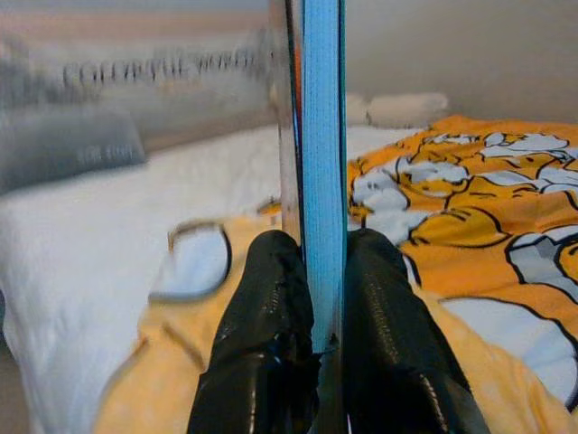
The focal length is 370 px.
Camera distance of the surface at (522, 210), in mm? 498 mm
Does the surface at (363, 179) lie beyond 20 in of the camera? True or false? true
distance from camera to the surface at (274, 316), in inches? 2.5 in
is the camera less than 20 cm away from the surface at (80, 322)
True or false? false
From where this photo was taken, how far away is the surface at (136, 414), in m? 0.270 m
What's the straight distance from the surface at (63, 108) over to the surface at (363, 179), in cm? 99.3 cm
